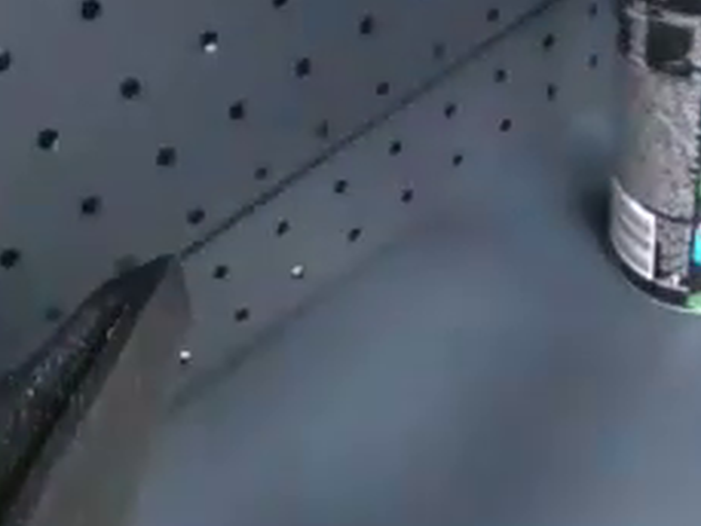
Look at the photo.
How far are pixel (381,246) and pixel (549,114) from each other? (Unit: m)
Estimated: 0.086m.
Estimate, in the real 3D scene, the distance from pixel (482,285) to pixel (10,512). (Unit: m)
approx 0.282m
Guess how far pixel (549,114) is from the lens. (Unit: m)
Roughly 0.392m from the viewpoint.
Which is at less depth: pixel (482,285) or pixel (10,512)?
The closer one is pixel (10,512).
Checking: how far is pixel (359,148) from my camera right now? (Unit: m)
The camera is 0.339m from pixel (359,148).
